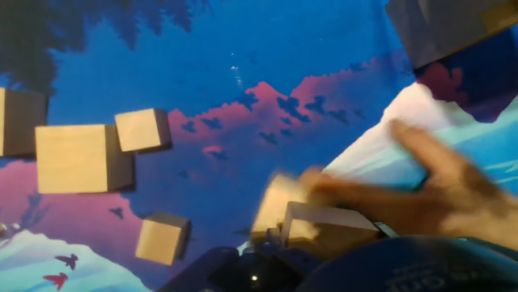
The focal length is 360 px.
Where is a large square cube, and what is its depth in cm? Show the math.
Position in the image: (22, 105)
Endpoints: (23, 92), (23, 154)
Apparent size = 154 - 92 = 62 px
True size: about 4.8 cm
Depth = focal length * true size / apparent size = 360 * 4.8 / 62 = 27.9 cm
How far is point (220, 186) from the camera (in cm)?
30.8
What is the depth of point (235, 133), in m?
0.306
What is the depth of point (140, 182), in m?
0.310
